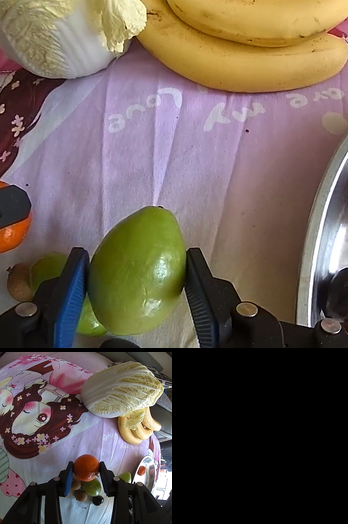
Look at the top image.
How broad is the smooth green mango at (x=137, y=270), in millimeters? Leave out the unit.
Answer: 37
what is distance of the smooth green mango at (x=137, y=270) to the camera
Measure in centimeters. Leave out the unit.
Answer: 9.9
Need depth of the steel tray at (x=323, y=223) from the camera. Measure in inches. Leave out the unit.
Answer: 4.4
